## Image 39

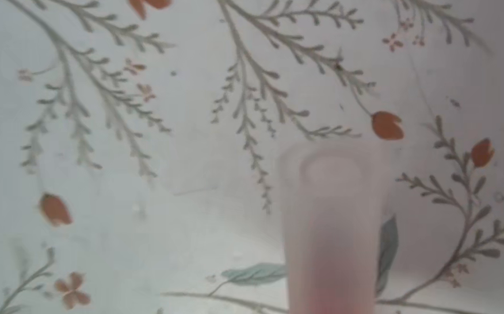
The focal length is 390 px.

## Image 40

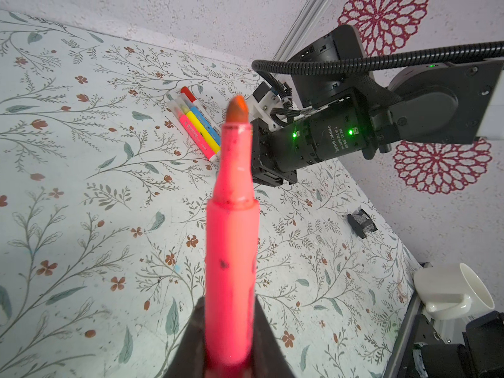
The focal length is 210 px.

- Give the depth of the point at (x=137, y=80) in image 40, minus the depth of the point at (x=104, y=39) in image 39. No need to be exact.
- 10 inches.
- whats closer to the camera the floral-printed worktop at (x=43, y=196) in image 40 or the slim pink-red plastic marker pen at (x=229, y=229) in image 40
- The slim pink-red plastic marker pen.
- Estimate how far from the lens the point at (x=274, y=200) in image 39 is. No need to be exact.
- 5 inches.
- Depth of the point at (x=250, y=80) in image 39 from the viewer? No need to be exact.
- 5 inches.
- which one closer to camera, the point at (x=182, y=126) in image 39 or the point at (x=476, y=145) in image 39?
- The point at (x=476, y=145) in image 39.
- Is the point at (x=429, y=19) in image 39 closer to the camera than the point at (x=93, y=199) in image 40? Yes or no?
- Yes.
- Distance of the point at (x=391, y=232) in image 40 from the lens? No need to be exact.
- 24 inches.
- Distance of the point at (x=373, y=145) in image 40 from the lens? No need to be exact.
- 9 inches.
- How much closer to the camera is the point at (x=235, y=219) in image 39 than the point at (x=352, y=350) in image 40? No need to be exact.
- 8 inches.
